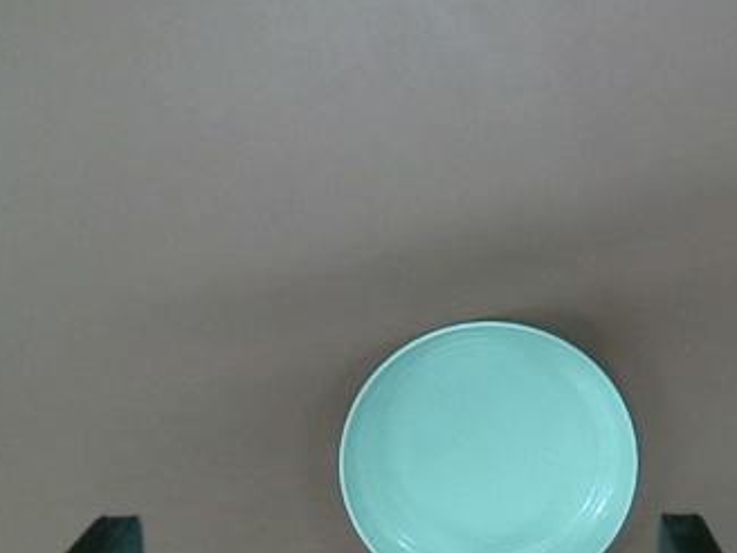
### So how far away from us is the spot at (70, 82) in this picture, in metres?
approximately 0.583 metres

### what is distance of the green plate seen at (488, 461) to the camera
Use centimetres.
approximately 60.2 centimetres

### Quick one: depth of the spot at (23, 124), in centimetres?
approximately 59.2 centimetres

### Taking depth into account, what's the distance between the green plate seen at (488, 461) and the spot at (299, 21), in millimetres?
approximately 321 millimetres

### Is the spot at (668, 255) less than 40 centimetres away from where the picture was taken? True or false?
false

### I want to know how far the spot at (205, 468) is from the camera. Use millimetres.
approximately 631 millimetres

